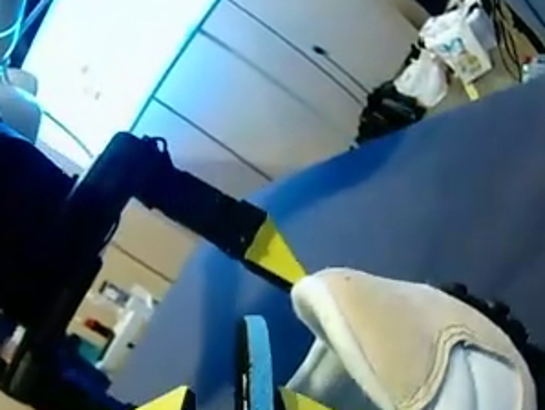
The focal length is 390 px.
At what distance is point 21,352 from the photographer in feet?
0.45

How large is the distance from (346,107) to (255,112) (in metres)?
0.62

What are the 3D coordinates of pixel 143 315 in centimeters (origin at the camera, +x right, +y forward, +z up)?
(-62.0, 174.2, -53.2)

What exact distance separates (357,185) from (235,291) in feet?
0.78

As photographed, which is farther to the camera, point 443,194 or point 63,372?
point 443,194

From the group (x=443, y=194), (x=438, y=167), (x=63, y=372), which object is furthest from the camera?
(x=438, y=167)

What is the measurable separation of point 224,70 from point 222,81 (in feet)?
0.23

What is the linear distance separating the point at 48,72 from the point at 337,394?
1.86 meters

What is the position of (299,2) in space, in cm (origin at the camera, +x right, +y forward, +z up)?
(19.8, 228.9, 132.5)

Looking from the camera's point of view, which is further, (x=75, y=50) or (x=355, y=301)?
(x=75, y=50)

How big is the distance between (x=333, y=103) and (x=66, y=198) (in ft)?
7.84

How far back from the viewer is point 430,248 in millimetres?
253

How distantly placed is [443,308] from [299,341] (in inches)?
9.66

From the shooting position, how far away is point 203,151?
7.022 feet

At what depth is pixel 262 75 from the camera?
87.77 inches

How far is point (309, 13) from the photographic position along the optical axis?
2.31 metres

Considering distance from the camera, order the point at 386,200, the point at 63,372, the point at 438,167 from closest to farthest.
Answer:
the point at 63,372 < the point at 438,167 < the point at 386,200

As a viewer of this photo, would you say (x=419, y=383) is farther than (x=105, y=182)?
No

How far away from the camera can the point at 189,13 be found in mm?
1429

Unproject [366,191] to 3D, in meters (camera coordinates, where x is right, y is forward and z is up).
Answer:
(0.097, 0.391, 0.015)

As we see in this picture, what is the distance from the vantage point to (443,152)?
0.31m

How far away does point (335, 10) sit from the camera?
2.36m

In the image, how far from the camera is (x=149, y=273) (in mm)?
2106
